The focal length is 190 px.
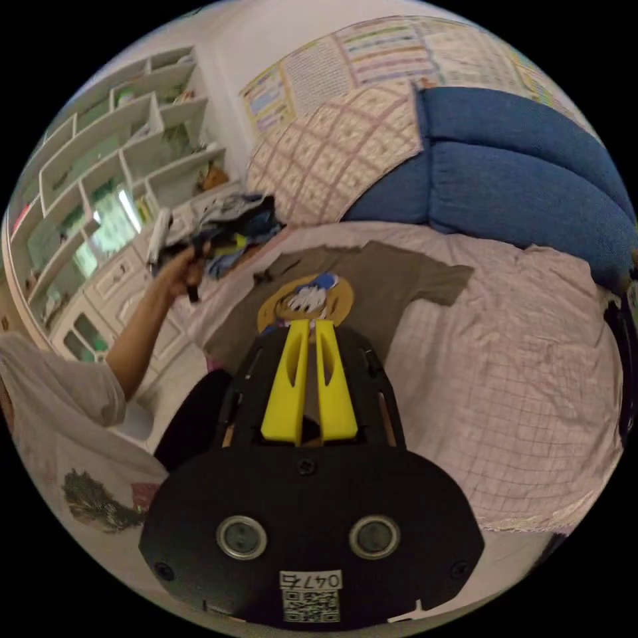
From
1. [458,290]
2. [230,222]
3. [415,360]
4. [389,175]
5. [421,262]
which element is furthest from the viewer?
[230,222]

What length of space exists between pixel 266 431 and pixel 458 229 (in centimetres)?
64.6

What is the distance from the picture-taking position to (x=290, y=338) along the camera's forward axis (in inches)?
3.88

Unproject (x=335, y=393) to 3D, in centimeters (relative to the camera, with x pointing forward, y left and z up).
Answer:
(7.3, -0.5, -2.8)

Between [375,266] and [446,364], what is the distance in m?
0.276

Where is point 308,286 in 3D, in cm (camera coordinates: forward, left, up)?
(43.9, 3.2, 8.8)

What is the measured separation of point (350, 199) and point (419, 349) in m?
0.569

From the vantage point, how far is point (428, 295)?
31.2cm

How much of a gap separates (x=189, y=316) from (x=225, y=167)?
1.413 m

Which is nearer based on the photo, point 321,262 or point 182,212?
point 321,262

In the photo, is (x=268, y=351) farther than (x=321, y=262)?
No

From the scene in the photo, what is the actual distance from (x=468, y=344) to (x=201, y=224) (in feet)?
3.179

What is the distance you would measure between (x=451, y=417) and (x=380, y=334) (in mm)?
162

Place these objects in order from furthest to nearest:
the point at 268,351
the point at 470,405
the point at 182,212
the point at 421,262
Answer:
the point at 182,212 → the point at 421,262 → the point at 470,405 → the point at 268,351

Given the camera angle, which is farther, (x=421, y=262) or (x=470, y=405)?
(x=421, y=262)

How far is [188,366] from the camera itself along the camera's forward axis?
116.0cm

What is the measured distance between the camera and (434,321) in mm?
280

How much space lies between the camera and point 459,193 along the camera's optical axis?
14.07 inches

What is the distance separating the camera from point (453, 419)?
17.9 centimetres

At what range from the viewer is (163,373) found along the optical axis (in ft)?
3.647

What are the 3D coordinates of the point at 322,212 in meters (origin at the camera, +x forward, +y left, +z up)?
(0.674, -0.002, 0.442)

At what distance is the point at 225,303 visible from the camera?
0.526 metres

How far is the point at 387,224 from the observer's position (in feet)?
1.866
